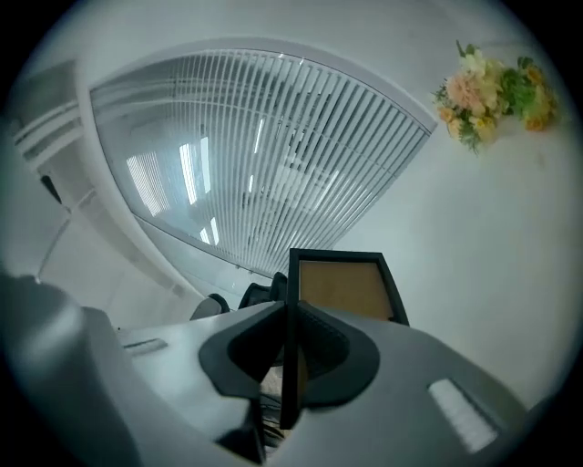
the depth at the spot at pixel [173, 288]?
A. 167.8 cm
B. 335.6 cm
B
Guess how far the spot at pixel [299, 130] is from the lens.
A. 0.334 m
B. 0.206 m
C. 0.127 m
A
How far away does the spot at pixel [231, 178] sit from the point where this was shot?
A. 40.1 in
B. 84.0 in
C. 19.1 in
C
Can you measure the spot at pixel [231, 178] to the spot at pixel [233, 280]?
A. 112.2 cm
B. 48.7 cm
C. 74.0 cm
A
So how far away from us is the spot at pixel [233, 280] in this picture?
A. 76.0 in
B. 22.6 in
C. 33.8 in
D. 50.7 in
D
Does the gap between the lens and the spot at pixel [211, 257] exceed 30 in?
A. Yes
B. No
A
